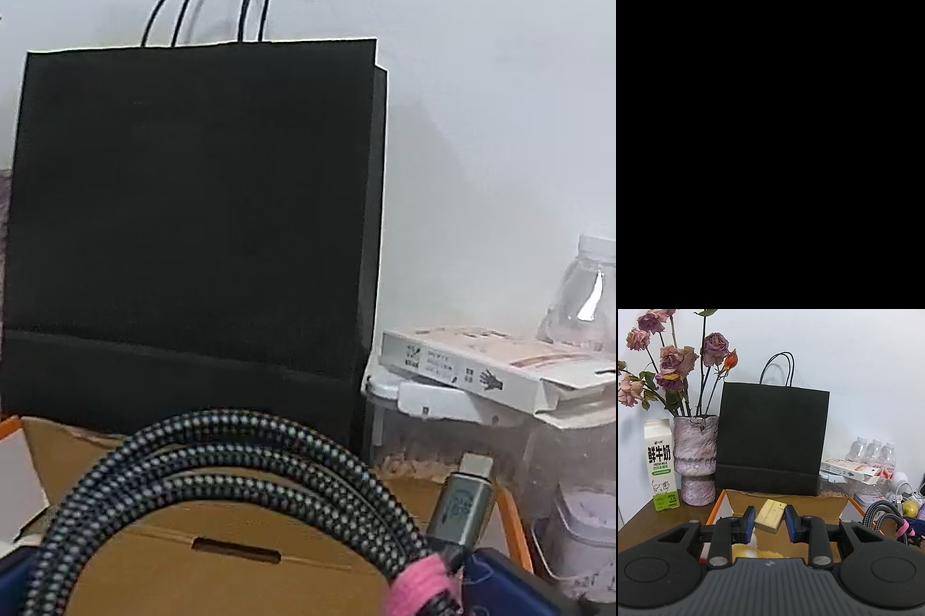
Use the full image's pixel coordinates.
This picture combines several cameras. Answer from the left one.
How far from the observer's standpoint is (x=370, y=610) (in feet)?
1.24

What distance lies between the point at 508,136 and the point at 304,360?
23.2cm

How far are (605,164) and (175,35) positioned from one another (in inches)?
13.63

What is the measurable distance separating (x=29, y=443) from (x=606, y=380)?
37.3 centimetres

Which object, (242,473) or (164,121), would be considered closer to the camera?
(242,473)

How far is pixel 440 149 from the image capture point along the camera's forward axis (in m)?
0.50

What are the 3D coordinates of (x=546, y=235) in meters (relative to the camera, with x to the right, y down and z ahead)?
(0.178, -0.057, 0.495)

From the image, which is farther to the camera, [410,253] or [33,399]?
[410,253]

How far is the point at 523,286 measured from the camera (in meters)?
0.50

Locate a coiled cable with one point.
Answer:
[221, 466]

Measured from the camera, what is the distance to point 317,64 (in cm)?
39.1

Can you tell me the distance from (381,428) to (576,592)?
164 millimetres

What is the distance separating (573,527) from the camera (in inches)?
15.17

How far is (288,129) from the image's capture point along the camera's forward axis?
15.84 inches

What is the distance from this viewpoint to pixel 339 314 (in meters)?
0.41

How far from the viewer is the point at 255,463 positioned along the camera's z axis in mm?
135

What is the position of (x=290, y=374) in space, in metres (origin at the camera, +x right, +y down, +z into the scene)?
(-0.011, 0.041, 0.422)

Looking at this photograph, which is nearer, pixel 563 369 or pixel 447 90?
pixel 563 369
